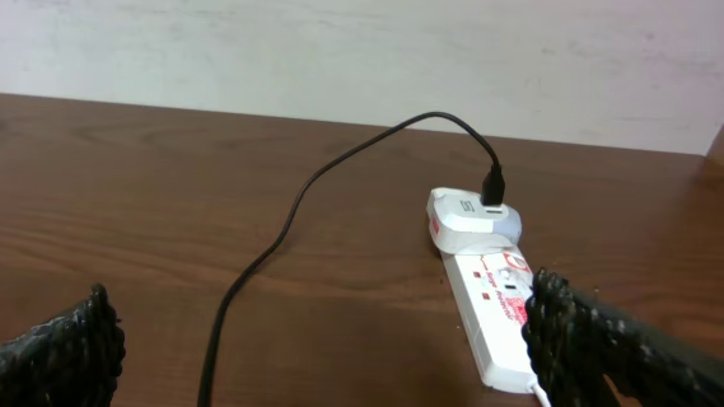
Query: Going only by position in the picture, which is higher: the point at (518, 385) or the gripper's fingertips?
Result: the gripper's fingertips
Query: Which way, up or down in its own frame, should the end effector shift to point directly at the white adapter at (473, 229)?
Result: down
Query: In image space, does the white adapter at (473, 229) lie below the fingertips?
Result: no
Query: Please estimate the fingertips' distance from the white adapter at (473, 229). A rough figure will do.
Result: about 26 cm
